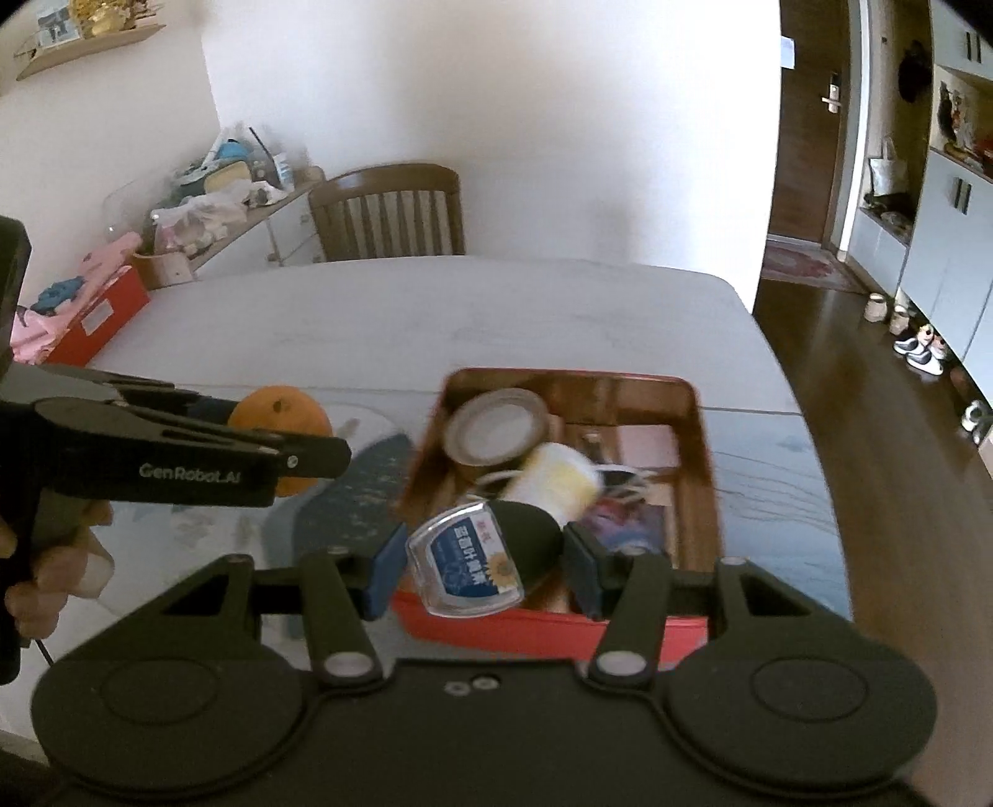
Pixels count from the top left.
Determine the length of the blue label.

2.3 cm

How wide is the blue label where the fingers would close on it?

1.5 cm

Which one is farther, camera-wise: the blue label or the wooden chair?

the wooden chair

How far is the red box from me, looking through this camera?

62.8 cm

Could you work out the distance between the red box at pixel (99, 316) and the blue label at pixel (471, 564)?

91.0 cm

